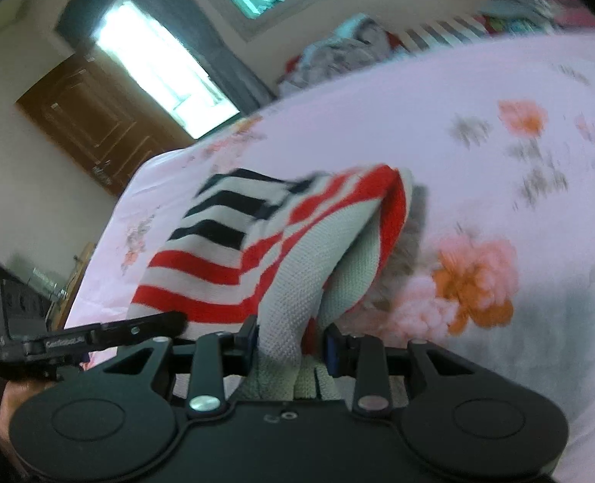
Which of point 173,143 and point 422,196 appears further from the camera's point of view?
point 173,143

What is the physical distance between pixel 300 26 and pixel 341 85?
4.640 ft

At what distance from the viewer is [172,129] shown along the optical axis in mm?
2266

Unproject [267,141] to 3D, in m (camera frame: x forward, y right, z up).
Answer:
(0.414, -0.046, 0.152)

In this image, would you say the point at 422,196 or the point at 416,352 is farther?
the point at 422,196

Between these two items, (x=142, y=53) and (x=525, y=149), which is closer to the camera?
(x=525, y=149)

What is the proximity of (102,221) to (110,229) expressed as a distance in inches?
61.48

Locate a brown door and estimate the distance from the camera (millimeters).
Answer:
(93, 121), 1670 millimeters

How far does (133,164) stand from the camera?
6.411 ft

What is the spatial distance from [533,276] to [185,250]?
26.0 cm

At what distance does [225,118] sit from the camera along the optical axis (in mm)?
2958

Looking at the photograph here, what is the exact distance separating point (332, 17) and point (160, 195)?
1.498 metres

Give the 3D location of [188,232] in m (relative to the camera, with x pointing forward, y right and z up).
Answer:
(0.245, -0.098, 0.008)

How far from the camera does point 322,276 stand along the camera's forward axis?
0.116 m

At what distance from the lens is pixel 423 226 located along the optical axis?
19.2cm

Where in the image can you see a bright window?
(166, 71)

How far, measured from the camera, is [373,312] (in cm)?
17.8

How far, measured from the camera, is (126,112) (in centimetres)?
190.4

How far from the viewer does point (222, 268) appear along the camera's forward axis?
230 millimetres
